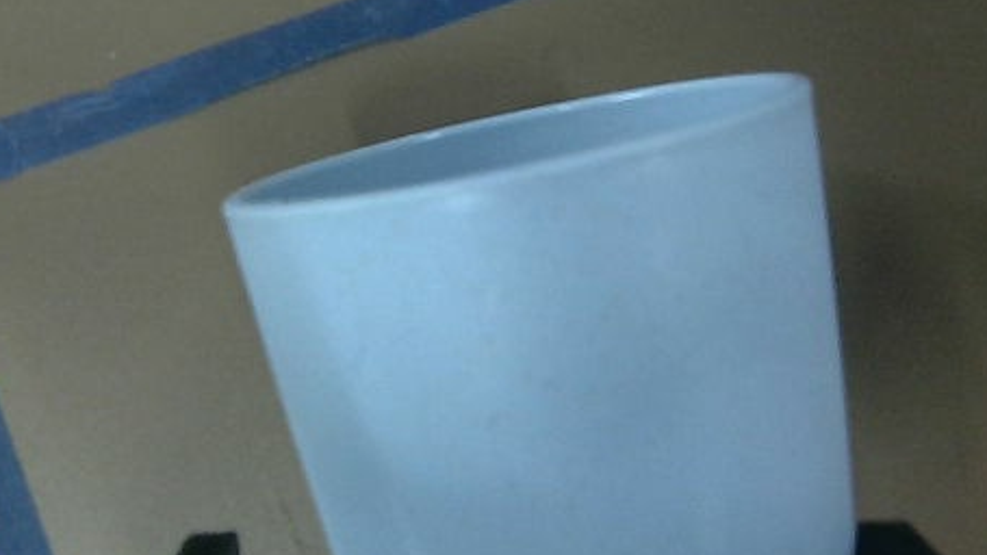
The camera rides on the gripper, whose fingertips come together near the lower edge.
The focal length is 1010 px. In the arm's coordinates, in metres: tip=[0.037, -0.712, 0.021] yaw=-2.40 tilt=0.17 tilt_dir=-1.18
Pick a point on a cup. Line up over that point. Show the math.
Cup: at (552, 326)
Where the gripper would land: (541, 550)
Error right in the picture ≈ -0.005 m
Error up in the picture ≈ 0.039 m
Picture right, in the arm's axes = (cos(yaw), sin(yaw)) = (cos(-2.40), sin(-2.40)) = (-0.737, -0.675)
Picture up, in the arm's axes = (-sin(yaw), cos(yaw)) = (0.675, -0.737)
Move = error right × picture right + error up × picture up = -0.005 × (-0.737, -0.675) + 0.039 × (0.675, -0.737) = (0.030, -0.025) m
Target = tip + move = (0.037, -0.712) + (0.030, -0.025) = (0.067, -0.737) m
Length of the move = √(0.030² + (-0.025)²) = 0.039 m
Lined up already (within 0.02 m)? 0.039 ≥ 0.02, so no
